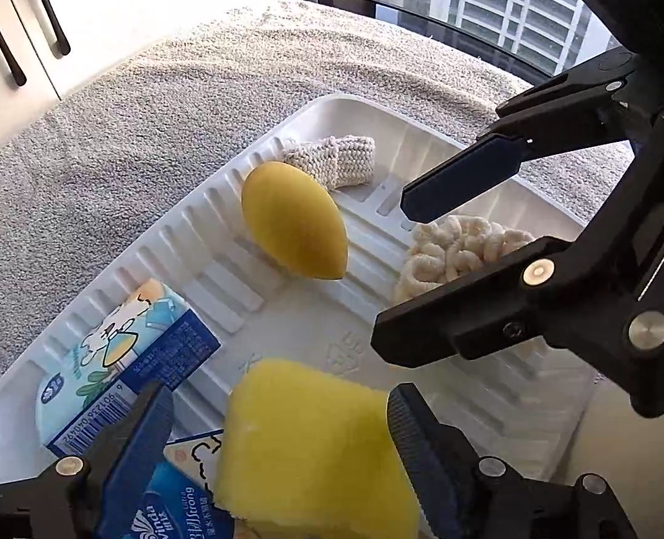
does the surface at (39,454) exceed 5.7 cm in distance from the camera
yes

How far away from the viewer does the surface at (285,193) sit? (in centimeters) A rough figure will do. Digits only.
16

what depth is the surface at (191,4) at
(in centimeters) A rough figure will do. Digits only.
40

how much farther is the surface at (84,210) compared to the surface at (392,448)
(in centimeters) A rough figure will do. Digits only.
9

